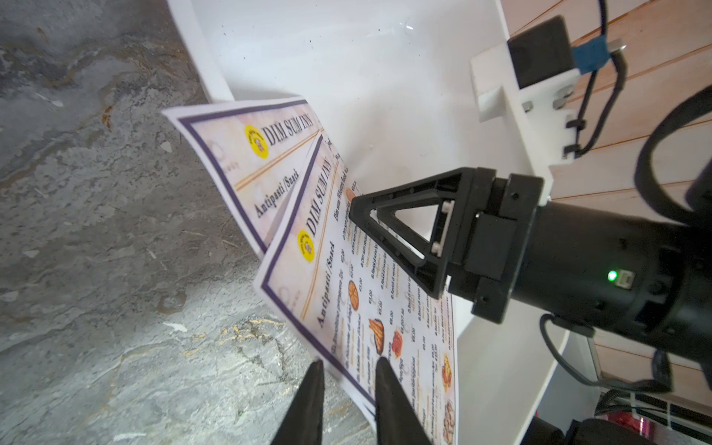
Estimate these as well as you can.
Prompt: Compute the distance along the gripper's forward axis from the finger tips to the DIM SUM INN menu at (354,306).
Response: 3.1 cm

